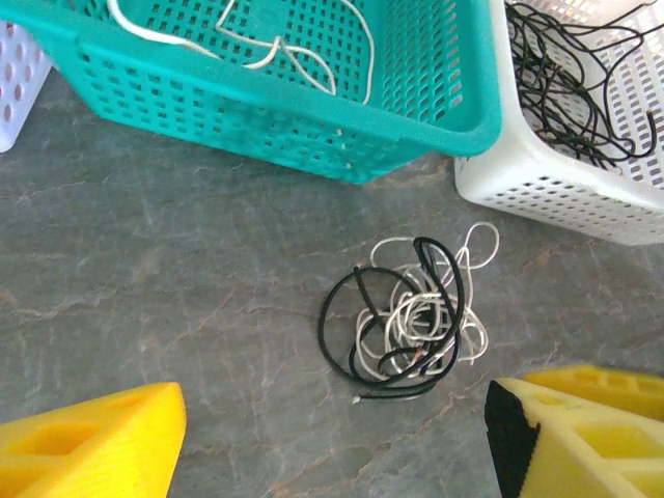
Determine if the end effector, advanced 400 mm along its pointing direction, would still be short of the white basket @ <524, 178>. No
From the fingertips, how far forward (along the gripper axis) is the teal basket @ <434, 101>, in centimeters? Estimated 21.0 cm.
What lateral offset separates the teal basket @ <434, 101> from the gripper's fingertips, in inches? Close to 2.6 in right.
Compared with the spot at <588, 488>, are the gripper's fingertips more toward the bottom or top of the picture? The gripper's fingertips are nearer the top of the picture than the spot at <588, 488>.
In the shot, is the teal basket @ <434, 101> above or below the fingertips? The teal basket @ <434, 101> appears above the fingertips in the shot.
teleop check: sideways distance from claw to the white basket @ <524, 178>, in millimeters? Something like 125 mm right.
